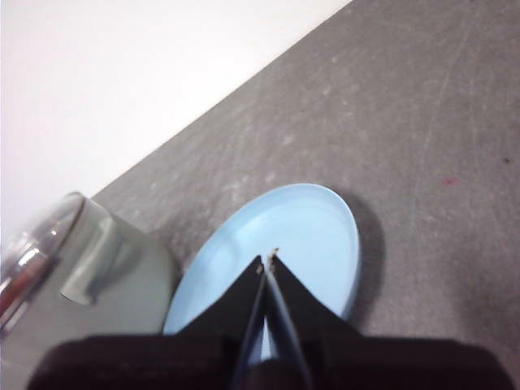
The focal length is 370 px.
Prompt: How far does the hand have to reach forward to get level with the blue plate at x=318, y=227? (Unit: inches) Number only.
Response: 6.7

Prompt: How much do the fingers need to go left or right to get in line with the blue plate at x=318, y=227? (Unit: inches)
Response: 1.8 right

